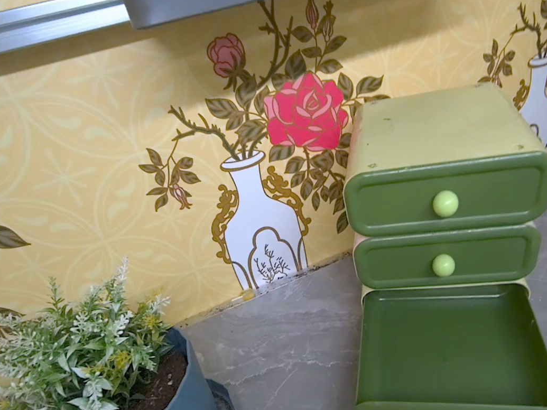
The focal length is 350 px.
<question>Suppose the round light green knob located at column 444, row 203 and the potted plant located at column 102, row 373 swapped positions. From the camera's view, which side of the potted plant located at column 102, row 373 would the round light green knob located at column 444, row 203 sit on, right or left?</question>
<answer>left</answer>
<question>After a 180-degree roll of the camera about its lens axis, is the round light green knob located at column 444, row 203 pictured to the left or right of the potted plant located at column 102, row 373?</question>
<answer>left</answer>
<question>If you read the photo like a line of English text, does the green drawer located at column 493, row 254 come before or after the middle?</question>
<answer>after</answer>
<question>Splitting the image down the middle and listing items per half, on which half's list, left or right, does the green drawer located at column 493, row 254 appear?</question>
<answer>right</answer>
